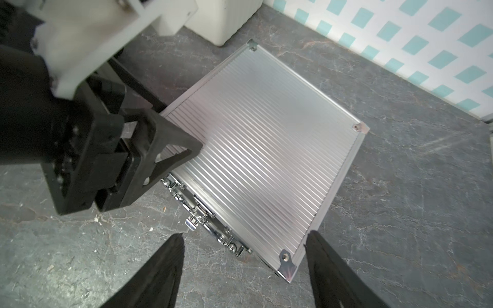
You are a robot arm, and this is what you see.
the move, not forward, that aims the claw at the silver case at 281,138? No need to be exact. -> 5 centimetres to the right, 0 centimetres up.
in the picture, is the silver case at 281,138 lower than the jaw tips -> No.
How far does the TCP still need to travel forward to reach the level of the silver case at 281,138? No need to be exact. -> 13 centimetres.
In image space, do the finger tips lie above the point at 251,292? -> Yes.
